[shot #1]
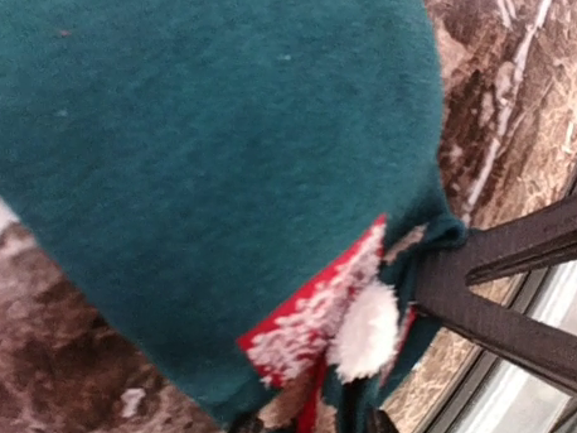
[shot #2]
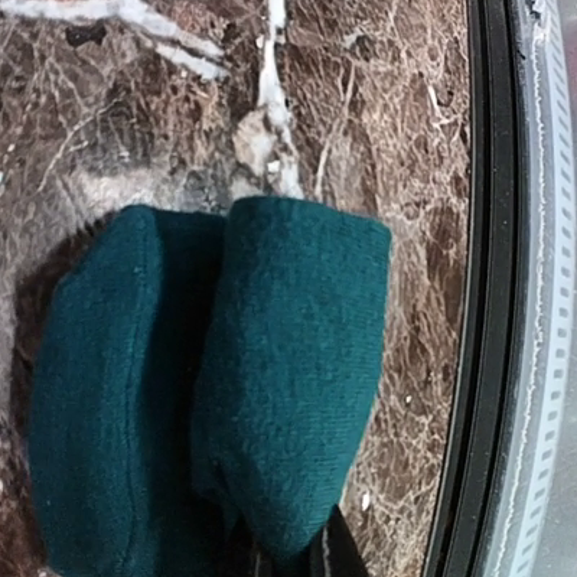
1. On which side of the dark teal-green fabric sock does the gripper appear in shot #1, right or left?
right
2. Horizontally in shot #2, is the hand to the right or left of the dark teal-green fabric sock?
right
